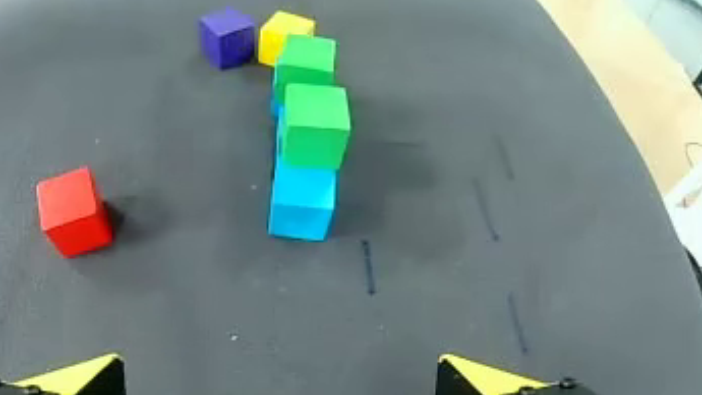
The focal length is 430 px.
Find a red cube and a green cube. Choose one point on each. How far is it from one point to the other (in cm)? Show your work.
Red cube: pixel (72, 214), depth ≈ 18.5 cm
Green cube: pixel (312, 129), depth ≈ 19.1 cm
Offset across the image ≈ 12.0 cm
Depth offset = 19.1 - 18.5 = 0.6 cm
Straight-line distance = √(offset across the image² + depth offset²) = √(12.0² + 0.6²) = 12.0 cm
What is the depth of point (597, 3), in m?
2.553
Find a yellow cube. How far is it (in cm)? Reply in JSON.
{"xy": [285, 23], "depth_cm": 28.6}
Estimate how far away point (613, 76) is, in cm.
189.7
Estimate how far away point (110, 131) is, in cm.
25.3
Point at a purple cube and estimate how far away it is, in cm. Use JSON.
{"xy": [226, 31], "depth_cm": 27.4}
